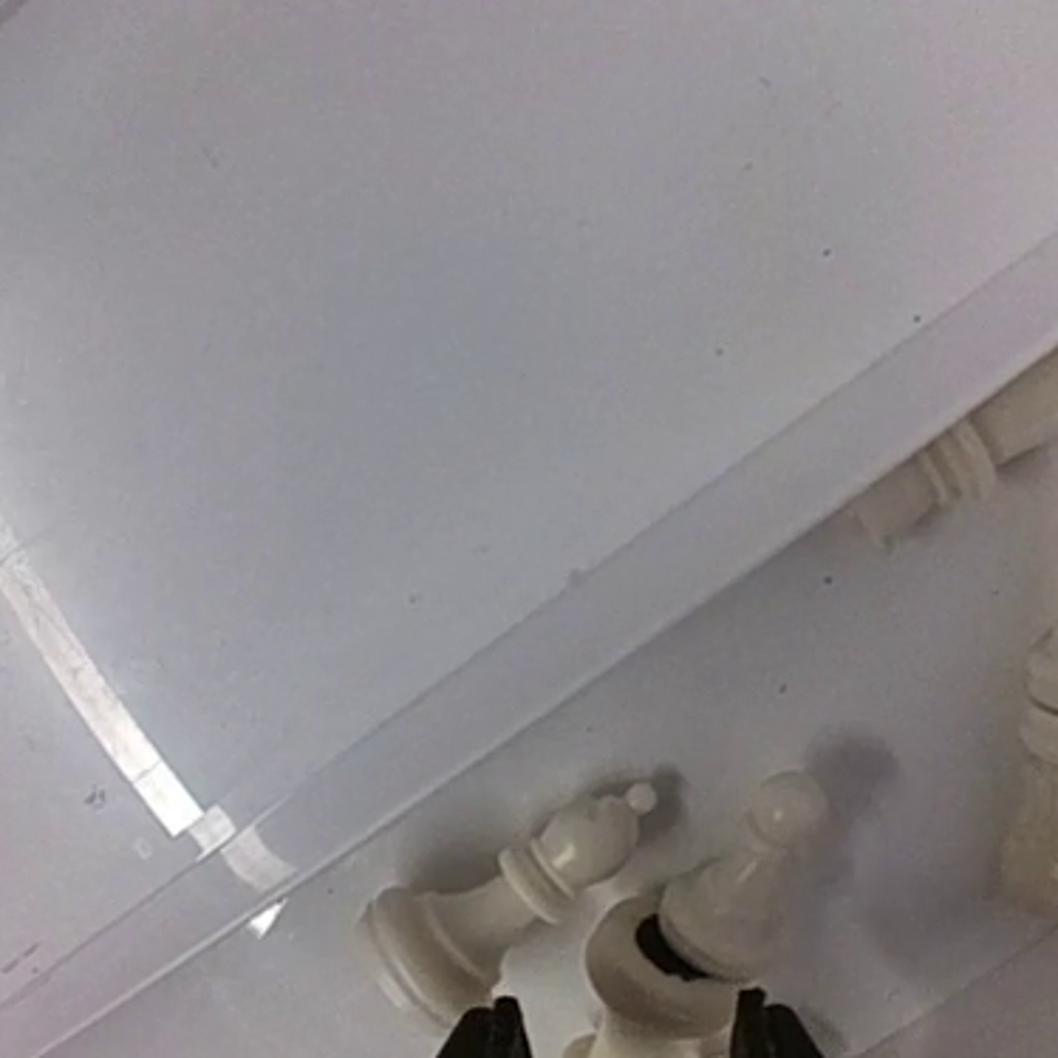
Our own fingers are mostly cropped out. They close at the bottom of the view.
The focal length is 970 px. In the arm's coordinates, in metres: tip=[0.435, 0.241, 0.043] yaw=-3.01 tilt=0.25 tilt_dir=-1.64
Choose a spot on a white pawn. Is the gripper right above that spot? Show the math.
White pawn: at (434, 949)
Where the gripper would land: (621, 957)
Error right in the image ≈ -0.022 m
Error up in the image ≈ 0.002 m
Image right, in the arm's axes = (cos(yaw), sin(yaw)) = (cos(-3.01), sin(-3.01)) = (-0.991, -0.131)
Image up, in the arm's axes = (-sin(yaw), cos(yaw)) = (0.131, -0.991)
Move = error right × image right + error up × image up = -0.022 × (-0.991, -0.131) + 0.002 × (0.131, -0.991) = (0.022, 0.001) m
Target = tip + move = (0.435, 0.241) + (0.022, 0.001) = (0.457, 0.242) m
Length of the move = √(0.022² + 0.001²) = 0.022 m
Lined up (within 0.02 m)? 0.022 ≥ 0.02, so no
